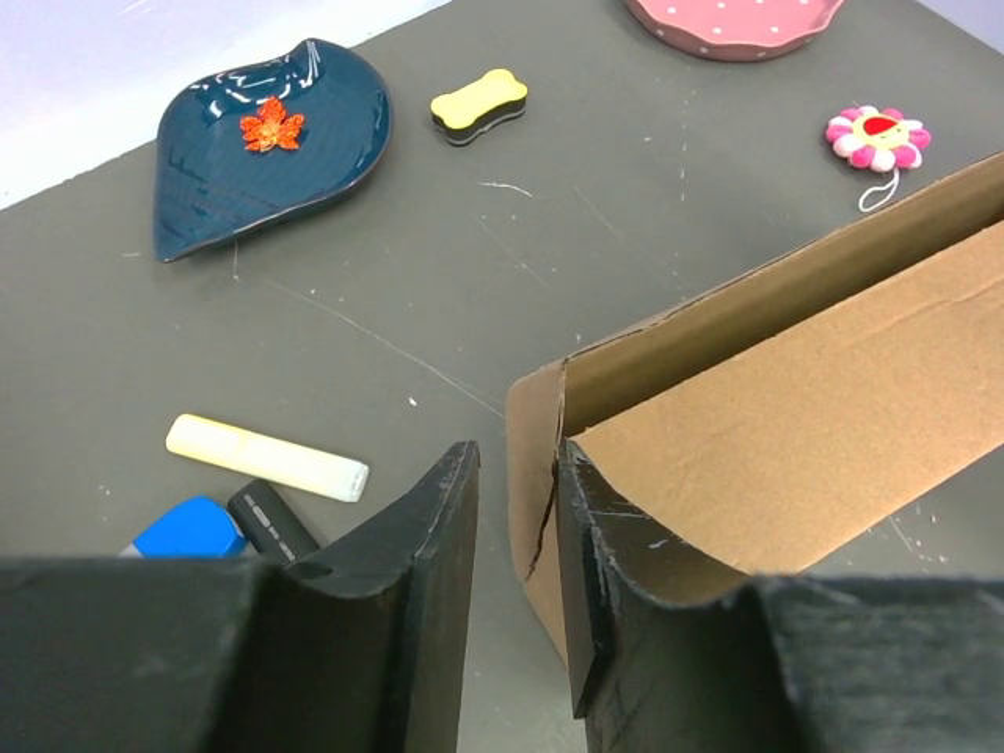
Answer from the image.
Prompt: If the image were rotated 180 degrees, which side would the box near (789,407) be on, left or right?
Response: left

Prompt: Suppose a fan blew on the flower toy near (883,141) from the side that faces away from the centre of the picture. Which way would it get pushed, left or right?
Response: left

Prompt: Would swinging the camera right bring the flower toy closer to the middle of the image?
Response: yes

